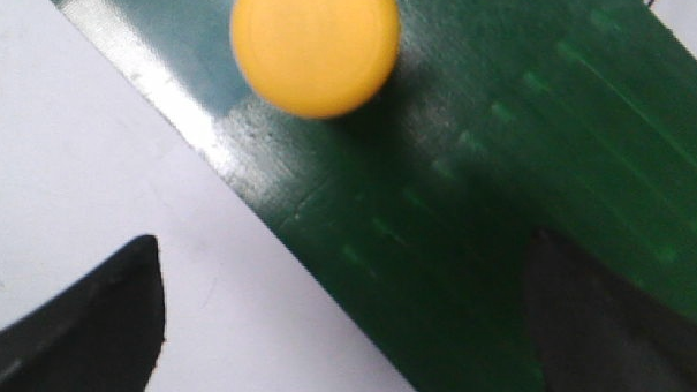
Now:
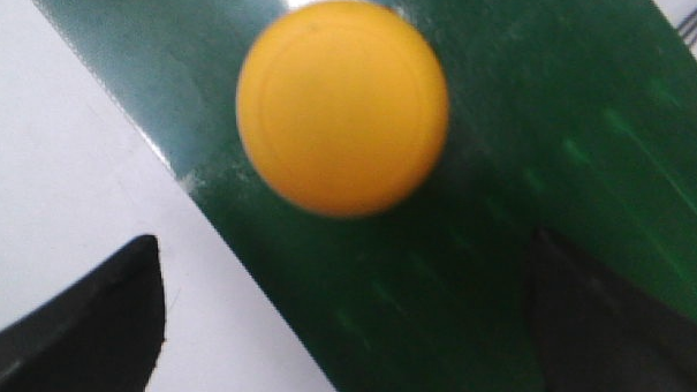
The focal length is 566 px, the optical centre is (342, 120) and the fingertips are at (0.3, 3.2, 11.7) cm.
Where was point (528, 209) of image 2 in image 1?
[501, 137]
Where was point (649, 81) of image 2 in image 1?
[592, 12]
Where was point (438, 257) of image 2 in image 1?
[428, 191]
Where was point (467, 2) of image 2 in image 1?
out of view
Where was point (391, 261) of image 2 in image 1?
[387, 199]
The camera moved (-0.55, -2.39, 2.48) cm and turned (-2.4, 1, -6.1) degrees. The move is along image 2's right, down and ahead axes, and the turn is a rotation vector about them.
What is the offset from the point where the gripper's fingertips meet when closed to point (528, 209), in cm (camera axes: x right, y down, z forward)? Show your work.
Same point in image 1: (501, 137)
Lens distortion: small
Without the rotation = (501, 137) rotated by (2.4, -1, 6.1) degrees = (489, 129)
Disparity in y = 129 - 209 = -80 px
Pixels from centre = 129 - 120 = 9 px
Depth = (focal length * move down - pixels from centre * move ahead) / disparity = (566 * (-2.39) - 9 * 2.48) / (-80) = (-1352.74 - 22.32) / (-80) = -1375.06 / (-80) = 17.2 cm
Right of the camera = (x - centre x) * depth / focal length = (528 - 342) * 17.2 / 566 = 5.7 cm
Down from the camera = (y - centre y) * depth / focal length = (209 - 120) * 17.2 / 566 = 2.7 cm
Offset = (right, down, depth) - fingertips = (5.7, 2.7, 17.2) - (0.3, 3.2, 11.7) = (5.4, -0.5, 5.5) cm
Between the fingers? no
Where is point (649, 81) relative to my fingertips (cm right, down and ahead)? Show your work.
Same point in image 1: (592, 12)
Lens distortion: small
Without the rotation = (592, 12) rotated by (2.4, -1, 6.1) degrees = (594, 15)
Disparity in y = 15 - 81 = -66 px
Pixels from centre = 15 - 120 = -105 px
Depth = (focal length * move down - pixels from centre * move ahead) / disparity = (566 * (-2.39) - (-105) * 2.48) / (-66) = (-1352.74 - (-260.4)) / (-66) = -1092.34 / (-66) = 16.6 cm
Right of the camera = (x - centre x) * depth / focal length = (649 - 342) * 16.6 / 566 = 9.0 cm
Down from the camera = (y - centre y) * depth / focal length = (81 - 120) * 16.6 / 566 = -1.1 cm
Offset = (right, down, depth) - fingertips = (9.0, -1.1, 16.6) - (0.3, 3.2, 11.7) = (8.7, -4.3, 4.9) cm
Between the fingers? no
